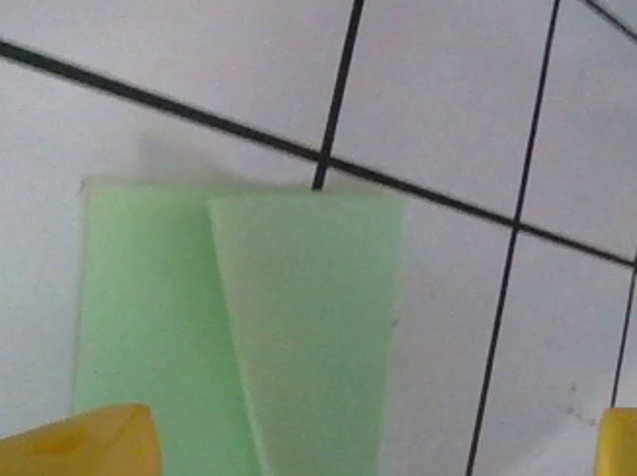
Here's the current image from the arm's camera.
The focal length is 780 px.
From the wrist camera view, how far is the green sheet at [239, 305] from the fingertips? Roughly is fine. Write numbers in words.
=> twelve centimetres
